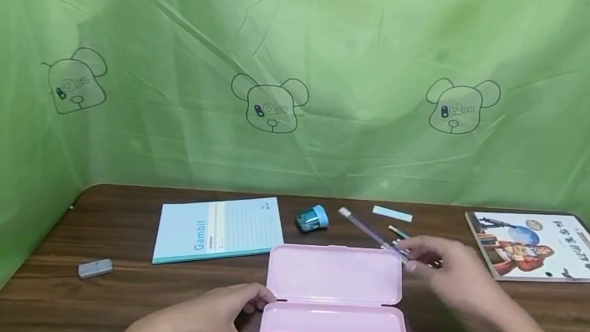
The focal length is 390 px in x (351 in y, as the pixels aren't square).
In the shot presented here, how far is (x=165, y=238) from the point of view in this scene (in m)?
0.679

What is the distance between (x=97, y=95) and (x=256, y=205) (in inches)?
13.35

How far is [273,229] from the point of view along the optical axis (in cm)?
70.2

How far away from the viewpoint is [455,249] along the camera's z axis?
1.513ft

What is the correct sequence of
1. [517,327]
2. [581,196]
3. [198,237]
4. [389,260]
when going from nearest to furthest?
[517,327] < [389,260] < [198,237] < [581,196]

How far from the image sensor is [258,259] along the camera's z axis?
0.655 meters

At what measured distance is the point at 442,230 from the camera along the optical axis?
0.709 meters

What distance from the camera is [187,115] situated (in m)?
0.675

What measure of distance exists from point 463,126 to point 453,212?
0.204m

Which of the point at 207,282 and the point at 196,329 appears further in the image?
the point at 207,282

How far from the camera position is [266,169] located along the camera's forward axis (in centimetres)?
74.0

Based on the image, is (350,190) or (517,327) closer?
(517,327)

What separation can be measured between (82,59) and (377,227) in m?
0.575

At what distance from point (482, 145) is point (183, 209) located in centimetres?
56.1

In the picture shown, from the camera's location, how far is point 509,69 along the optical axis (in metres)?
0.585

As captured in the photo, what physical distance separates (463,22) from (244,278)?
0.534 m

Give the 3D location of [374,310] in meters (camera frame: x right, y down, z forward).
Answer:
(0.114, 0.230, 0.548)

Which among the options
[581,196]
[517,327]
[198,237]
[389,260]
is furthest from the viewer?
[581,196]

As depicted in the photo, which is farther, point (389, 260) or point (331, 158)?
point (331, 158)

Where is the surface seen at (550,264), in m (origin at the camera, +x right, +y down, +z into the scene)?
(0.439, 0.189, 0.628)

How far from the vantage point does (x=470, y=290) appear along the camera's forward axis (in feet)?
1.404

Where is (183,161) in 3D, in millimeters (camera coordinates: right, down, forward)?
(-206, -9, 748)

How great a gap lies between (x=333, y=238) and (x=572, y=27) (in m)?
0.521
